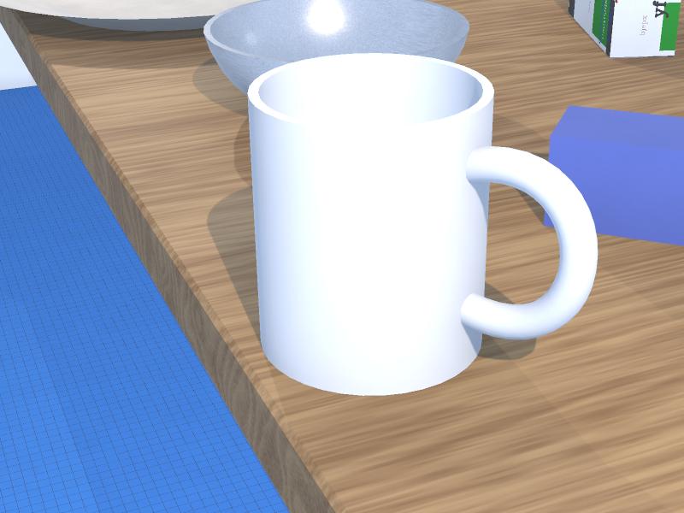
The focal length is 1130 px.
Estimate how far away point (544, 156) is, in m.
0.48
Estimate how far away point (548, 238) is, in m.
0.41
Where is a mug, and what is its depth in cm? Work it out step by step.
Pixel: (392, 222)
Edges: (254, 230), (590, 212)
Span in pixels = √((590 − 254)² + (230 − 212)²) = 336 px
Actual span ≈ 9.5 cm
Depth = focal length × actual span ÷ span in pixels = 1130 × 9.5 ÷ 336 = 31.9 cm
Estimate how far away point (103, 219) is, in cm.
264.3
